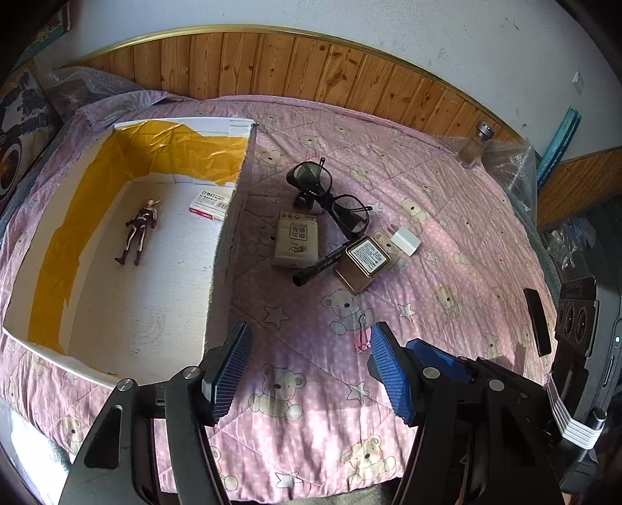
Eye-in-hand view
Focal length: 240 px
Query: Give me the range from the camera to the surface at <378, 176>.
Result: The depth is 44.8 centimetres.
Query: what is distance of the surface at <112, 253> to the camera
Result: 24.3 centimetres from the camera.
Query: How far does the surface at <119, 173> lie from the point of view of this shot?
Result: That's 27.0 centimetres.
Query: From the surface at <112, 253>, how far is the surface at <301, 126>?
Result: I get 47.8 centimetres.
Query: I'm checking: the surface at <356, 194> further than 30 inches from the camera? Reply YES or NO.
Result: NO
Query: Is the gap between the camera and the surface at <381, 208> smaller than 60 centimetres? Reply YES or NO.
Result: YES
